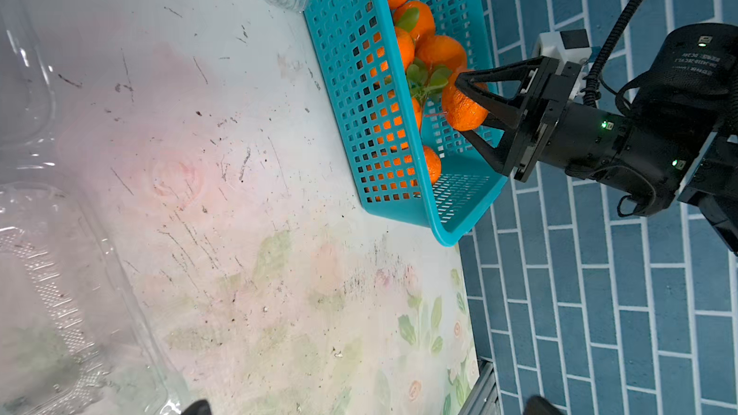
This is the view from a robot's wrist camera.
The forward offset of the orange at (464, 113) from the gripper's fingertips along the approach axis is 290 millimetres.
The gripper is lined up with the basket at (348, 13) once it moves 18 millimetres left and 113 millimetres up.
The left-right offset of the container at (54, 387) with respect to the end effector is 164 millimetres left.
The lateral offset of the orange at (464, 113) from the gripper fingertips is 103 millimetres right.
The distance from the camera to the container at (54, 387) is 163 millimetres.
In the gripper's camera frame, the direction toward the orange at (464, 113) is up.
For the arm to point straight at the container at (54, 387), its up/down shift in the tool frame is 58 millimetres down.
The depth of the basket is 266 millimetres.
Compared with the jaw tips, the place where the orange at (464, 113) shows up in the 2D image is higher.
